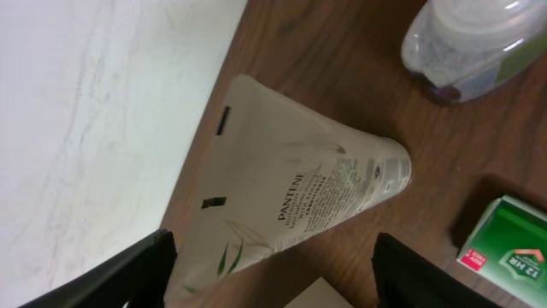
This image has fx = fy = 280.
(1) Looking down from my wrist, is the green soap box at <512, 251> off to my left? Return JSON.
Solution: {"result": false}
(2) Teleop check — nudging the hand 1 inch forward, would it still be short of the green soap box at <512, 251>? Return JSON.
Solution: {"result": true}
